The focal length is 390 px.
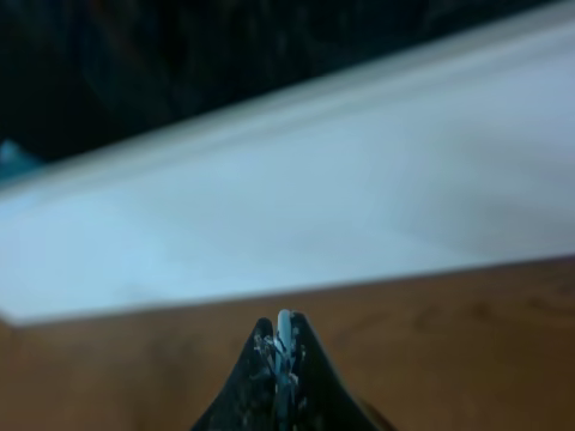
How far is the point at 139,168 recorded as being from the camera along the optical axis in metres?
0.569

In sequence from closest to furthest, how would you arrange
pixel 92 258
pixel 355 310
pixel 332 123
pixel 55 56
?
pixel 332 123
pixel 355 310
pixel 92 258
pixel 55 56

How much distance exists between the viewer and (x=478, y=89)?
0.436 m

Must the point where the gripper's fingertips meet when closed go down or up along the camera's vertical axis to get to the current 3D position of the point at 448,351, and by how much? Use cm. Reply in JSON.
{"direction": "down", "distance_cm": 16.9}

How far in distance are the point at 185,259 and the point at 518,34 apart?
1.953ft

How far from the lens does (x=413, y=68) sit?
44.7cm

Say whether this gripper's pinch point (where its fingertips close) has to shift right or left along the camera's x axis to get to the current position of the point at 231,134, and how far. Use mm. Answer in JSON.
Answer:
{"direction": "left", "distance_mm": 71}

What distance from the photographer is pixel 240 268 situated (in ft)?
2.369

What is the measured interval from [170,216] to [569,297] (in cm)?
61.8

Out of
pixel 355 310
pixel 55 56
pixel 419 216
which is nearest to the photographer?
pixel 419 216

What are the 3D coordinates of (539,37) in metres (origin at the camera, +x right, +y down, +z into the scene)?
(0.259, -0.183, 0.406)

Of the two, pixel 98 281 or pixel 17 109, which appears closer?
pixel 98 281

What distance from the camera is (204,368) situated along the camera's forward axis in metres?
0.723

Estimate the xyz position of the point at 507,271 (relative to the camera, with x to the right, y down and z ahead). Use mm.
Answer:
(354, 90, 640)

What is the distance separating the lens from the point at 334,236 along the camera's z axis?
2.072 feet

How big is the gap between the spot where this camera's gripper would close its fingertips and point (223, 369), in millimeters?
669

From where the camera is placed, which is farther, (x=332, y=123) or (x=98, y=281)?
(x=98, y=281)

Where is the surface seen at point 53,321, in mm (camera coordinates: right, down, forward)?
(-610, 276, 982)

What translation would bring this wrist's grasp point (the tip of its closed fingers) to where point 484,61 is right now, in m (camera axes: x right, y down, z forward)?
(0.215, -0.200, 0.328)

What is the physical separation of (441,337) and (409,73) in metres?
0.398

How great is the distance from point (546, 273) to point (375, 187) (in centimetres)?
31.4

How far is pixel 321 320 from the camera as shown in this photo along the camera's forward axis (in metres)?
0.703

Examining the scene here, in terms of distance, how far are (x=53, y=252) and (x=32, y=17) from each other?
2.861 ft

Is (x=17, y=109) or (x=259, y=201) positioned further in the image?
(x=17, y=109)

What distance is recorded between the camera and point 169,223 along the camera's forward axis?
647mm

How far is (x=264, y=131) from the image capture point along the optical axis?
0.504 m

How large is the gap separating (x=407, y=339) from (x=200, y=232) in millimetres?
379
